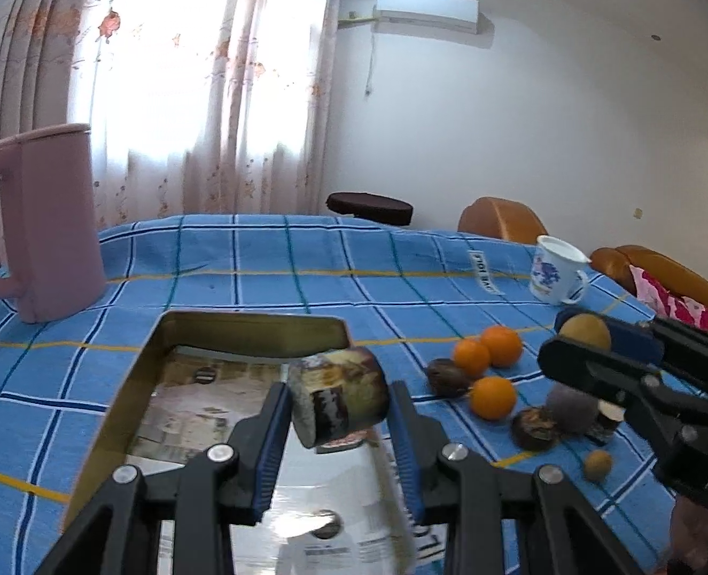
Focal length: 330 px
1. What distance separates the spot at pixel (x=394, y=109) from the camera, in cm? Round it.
Looks like 233 cm.
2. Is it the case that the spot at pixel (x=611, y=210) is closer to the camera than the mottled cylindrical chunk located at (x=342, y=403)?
no
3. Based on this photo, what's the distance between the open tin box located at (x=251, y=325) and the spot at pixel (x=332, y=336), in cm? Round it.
The distance is about 6 cm.
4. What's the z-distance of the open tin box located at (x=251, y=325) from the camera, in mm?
Around 245 mm.
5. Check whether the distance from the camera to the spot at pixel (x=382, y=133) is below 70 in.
no
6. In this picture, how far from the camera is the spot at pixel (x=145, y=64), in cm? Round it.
Approximately 76 cm.
